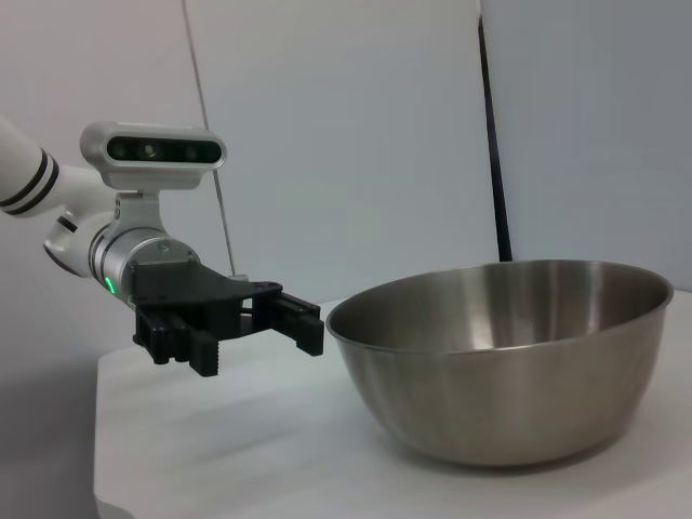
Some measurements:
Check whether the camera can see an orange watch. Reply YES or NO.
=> NO.
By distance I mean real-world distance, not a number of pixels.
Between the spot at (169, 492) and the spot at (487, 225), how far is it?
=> 66.7 cm.
